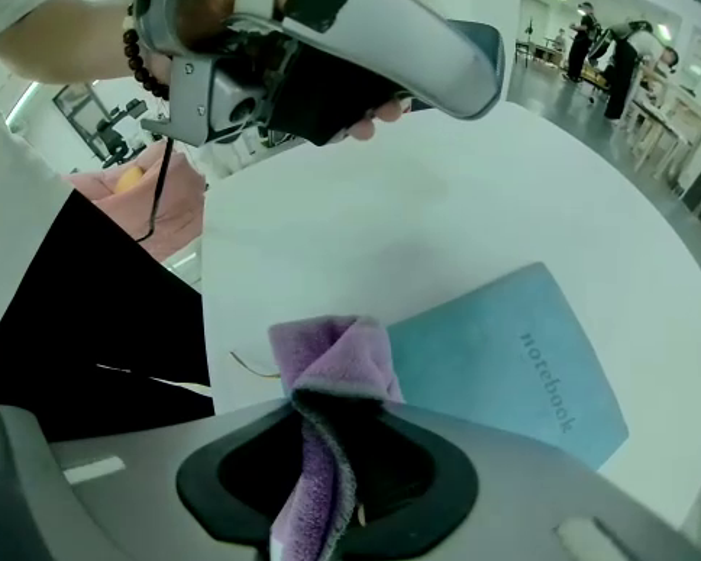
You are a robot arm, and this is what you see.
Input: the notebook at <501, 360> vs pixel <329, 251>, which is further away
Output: pixel <329, 251>
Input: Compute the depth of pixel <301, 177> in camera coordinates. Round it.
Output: 10 in
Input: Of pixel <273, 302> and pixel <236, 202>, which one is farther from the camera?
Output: pixel <236, 202>
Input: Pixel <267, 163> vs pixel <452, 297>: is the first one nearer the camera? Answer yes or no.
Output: no
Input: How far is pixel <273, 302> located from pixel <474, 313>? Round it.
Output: 6 in
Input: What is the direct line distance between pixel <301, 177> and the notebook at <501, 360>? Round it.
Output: 11 in
